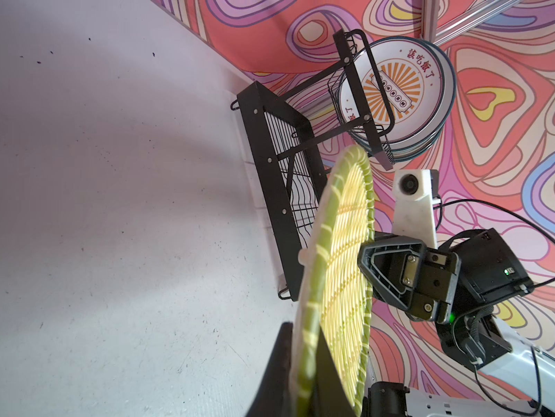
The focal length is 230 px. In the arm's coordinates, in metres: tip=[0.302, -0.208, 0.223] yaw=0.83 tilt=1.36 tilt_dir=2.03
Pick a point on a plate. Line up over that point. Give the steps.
Plate: pixel (342, 275)
Where the gripper would land: (64, 368)
Gap right in the picture ≈ 0.062 m
Gap up in the picture ≈ 0.047 m
Picture right, in the arm's axes = (cos(yaw), sin(yaw)) = (cos(0.83), sin(0.83)) = (0.675, 0.738)
Picture up, in the arm's axes = (-sin(yaw), cos(yaw)) = (-0.738, 0.675)
Move = gap right × picture right + gap up × picture up = 0.062 × (0.675, 0.738) + 0.047 × (-0.738, 0.675) = (0.007, 0.077) m
New position = tip + move = (0.302, -0.208) + (0.007, 0.077) = (0.309, -0.131) m
Distance to move = √(0.007² + 0.077²) = 0.077 m
Lined up to begin with (within 0.02 m)? 0.077 ≥ 0.02, so no
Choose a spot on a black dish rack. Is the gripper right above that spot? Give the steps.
Black dish rack: pixel (280, 181)
Where the gripper would land: (64, 368)
Gap right in the picture ≈ 0.156 m
Gap up in the picture ≈ 0.277 m
Picture right, in the arm's axes = (cos(yaw), sin(yaw)) = (cos(0.83), sin(0.83)) = (0.675, 0.738)
Picture up, in the arm's axes = (-sin(yaw), cos(yaw)) = (-0.738, 0.675)
Move = gap right × picture right + gap up × picture up = 0.156 × (0.675, 0.738) + 0.277 × (-0.738, 0.675) = (-0.099, 0.302) m
New position = tip + move = (0.302, -0.208) + (-0.099, 0.302) = (0.203, 0.094) m
Distance to move = √((-0.099)² + 0.302²) = 0.318 m
Lined up (within 0.02 m)? 0.318 ≥ 0.02, so no
